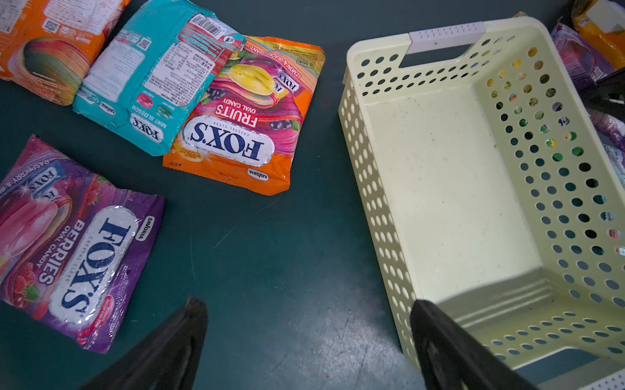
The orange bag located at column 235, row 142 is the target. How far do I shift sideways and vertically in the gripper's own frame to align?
left 7.7 cm, up 2.5 cm
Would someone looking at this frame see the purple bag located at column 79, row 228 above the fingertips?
yes
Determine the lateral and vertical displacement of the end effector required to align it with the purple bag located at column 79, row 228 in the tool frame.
left 20.2 cm, down 2.8 cm
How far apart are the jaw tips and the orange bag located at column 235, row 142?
18.1 cm
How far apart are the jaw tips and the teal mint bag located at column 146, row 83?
26.5 cm
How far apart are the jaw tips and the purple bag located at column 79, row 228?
22.4 cm
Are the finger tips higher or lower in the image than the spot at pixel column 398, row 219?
lower
